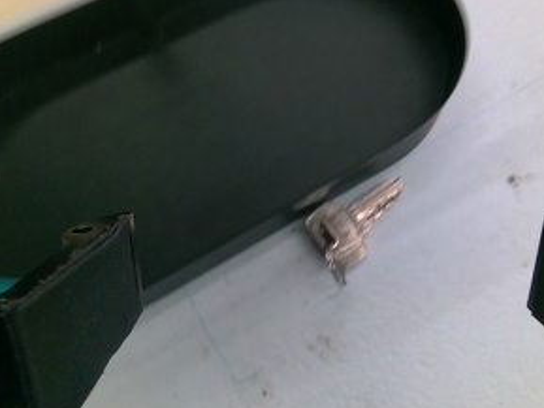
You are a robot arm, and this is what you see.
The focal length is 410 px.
Depth to the black oval tray at 176,123, please. -> 22.7cm.
Of the surface at 209,46 and the small silver key at 354,228, is the latter farther from the camera? True or false? -> False.
What's the z-distance of the surface at 396,21 from the camera? -> 23.7cm.
